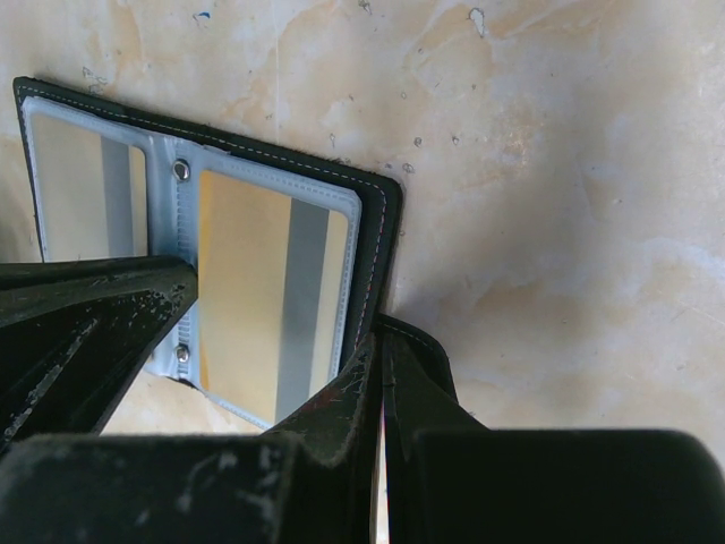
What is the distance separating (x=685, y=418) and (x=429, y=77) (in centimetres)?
10.8

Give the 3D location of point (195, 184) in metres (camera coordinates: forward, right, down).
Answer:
(0.157, -0.052, -0.027)

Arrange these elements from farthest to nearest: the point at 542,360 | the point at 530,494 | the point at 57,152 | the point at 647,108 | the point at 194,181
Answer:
the point at 57,152
the point at 194,181
the point at 542,360
the point at 647,108
the point at 530,494

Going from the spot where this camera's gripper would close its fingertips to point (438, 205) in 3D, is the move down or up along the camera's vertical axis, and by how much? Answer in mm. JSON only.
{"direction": "up", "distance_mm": 39}

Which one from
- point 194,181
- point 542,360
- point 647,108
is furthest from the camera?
point 194,181

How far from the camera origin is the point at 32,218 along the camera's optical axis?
0.223 m

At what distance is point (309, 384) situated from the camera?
162 millimetres

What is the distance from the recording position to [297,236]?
0.144 m

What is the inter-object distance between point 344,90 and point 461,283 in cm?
6.2

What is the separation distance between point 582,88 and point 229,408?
0.158 m

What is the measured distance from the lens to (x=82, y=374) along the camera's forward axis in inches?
5.90

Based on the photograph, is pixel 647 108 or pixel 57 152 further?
pixel 57 152

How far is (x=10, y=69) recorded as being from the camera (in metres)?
0.198

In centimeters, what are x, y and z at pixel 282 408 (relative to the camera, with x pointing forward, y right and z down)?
(17.2, -2.7, 4.7)

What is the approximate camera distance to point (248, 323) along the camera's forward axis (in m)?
0.165

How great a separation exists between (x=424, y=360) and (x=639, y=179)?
0.248 ft

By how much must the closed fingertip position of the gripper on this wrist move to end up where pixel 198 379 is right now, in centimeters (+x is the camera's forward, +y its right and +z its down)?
(4.1, -6.9, 1.9)

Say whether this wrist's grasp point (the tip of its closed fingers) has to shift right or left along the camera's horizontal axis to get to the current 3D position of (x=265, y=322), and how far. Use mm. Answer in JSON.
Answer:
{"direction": "left", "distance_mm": 38}

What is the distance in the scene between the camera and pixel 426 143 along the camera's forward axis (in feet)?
0.421

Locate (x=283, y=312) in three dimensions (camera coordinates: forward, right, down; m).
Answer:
(0.156, -0.024, 0.013)

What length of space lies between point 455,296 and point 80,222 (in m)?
0.142

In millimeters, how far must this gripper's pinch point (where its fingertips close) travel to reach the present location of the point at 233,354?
58

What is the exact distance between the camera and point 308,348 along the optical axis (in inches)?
6.17

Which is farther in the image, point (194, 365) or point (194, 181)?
point (194, 365)

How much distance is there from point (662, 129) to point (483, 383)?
0.082 metres

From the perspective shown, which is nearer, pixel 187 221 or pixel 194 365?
pixel 187 221

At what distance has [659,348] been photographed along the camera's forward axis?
0.116 m
